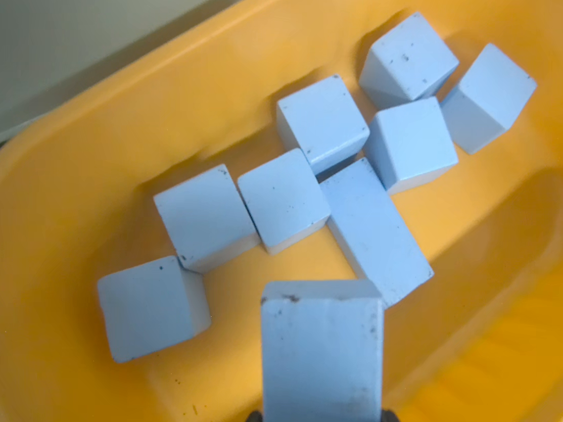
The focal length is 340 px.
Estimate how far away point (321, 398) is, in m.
0.08
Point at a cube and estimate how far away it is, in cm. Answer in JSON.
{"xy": [485, 102], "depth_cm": 15.5}
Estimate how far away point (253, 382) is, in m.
0.15
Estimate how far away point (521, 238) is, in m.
0.18
